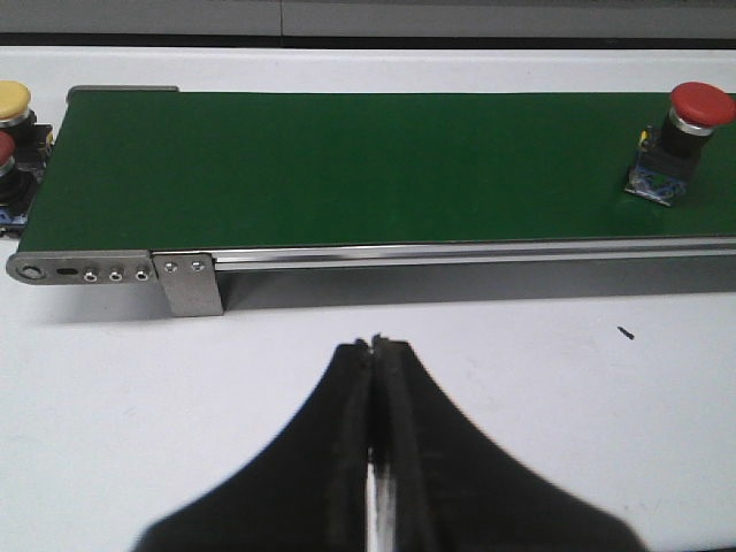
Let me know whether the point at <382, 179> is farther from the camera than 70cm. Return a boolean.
False
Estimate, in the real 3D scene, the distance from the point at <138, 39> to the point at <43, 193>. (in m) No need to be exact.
0.29
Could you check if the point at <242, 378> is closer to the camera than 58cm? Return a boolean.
True
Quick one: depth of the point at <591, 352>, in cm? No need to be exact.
40
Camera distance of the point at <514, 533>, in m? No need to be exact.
0.06
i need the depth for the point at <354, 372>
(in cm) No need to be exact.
10
